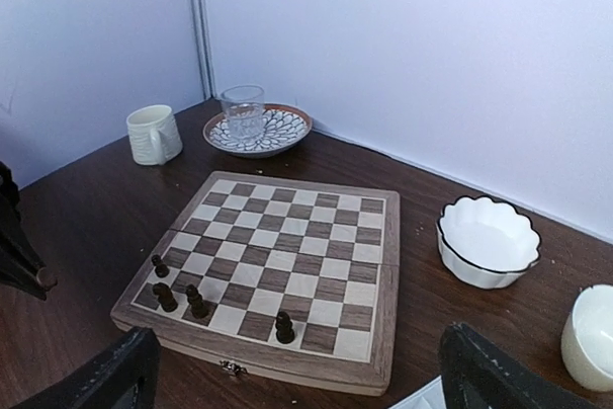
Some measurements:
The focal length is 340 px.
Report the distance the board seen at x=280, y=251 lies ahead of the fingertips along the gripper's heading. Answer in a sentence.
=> In the pointing direction, the distance still to close between the jaws and the board seen at x=280, y=251 is 25 centimeters.
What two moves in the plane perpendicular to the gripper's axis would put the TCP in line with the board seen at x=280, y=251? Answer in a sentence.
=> The sideways and vertical offset from the gripper's axis to the board seen at x=280, y=251 is 2 centimeters to the left and 16 centimeters down.
